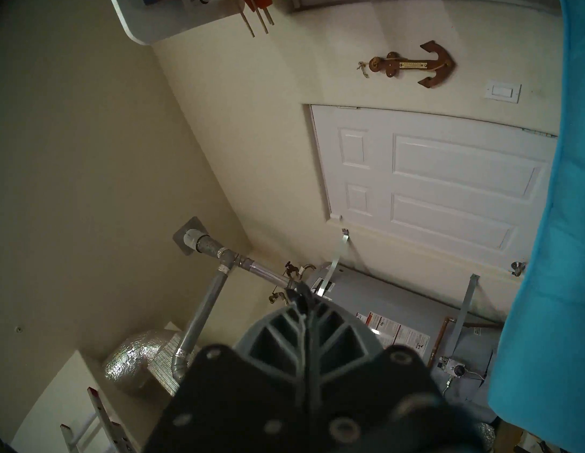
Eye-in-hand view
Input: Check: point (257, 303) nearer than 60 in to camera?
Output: no
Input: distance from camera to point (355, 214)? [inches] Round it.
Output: 66
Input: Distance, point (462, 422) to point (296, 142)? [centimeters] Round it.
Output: 154
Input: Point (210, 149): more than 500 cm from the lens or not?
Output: no
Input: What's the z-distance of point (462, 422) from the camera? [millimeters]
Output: 48
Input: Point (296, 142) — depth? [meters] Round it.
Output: 1.49
